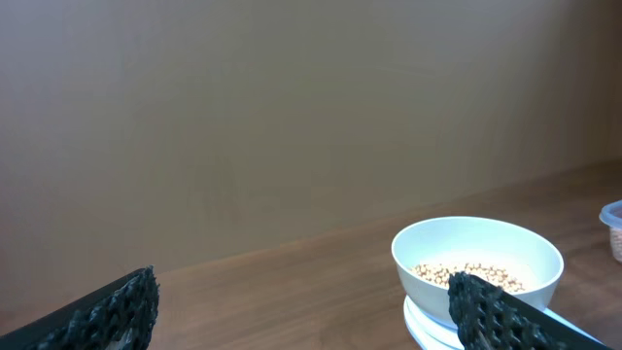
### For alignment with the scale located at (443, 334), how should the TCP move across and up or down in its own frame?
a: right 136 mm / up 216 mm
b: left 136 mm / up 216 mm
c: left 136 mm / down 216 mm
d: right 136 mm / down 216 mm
d

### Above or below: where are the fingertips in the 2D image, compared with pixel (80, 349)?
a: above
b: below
a

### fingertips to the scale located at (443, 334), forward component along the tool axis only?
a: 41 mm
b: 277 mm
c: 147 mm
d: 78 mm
c

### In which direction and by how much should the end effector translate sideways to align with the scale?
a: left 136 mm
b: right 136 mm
b

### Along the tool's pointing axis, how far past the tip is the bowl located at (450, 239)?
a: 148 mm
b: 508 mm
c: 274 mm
c

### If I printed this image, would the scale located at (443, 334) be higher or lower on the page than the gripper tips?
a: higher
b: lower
b

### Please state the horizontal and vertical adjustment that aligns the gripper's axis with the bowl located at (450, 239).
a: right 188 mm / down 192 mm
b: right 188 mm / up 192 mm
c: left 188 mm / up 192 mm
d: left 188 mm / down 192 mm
a

